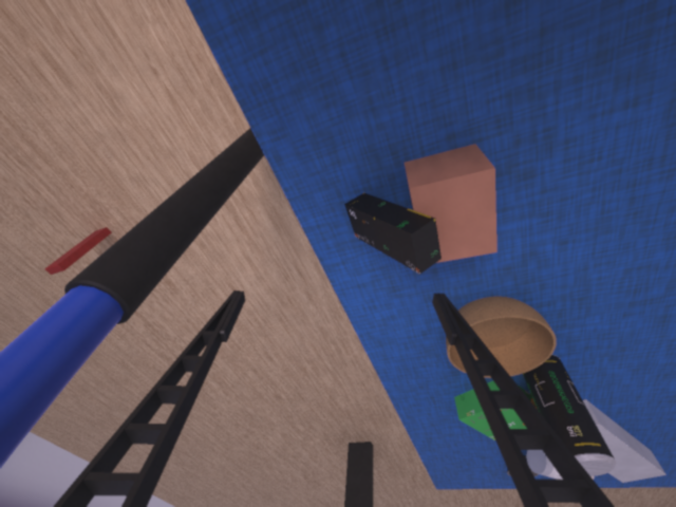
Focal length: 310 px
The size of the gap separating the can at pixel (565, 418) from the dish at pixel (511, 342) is 29 mm.
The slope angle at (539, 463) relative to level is 90°.
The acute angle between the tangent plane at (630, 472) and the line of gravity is 90°.
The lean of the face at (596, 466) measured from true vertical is 90°.
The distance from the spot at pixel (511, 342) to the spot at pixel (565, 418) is 99 mm.
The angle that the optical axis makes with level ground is 53°.
